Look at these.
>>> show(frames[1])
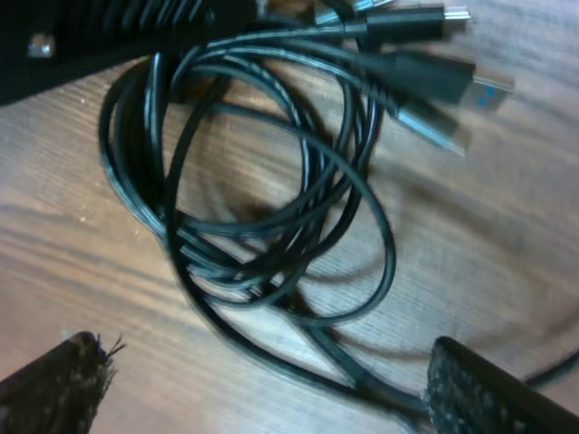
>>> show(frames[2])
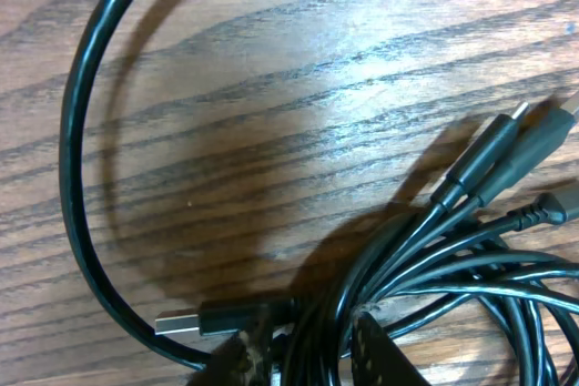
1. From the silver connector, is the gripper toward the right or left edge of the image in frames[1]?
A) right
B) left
B
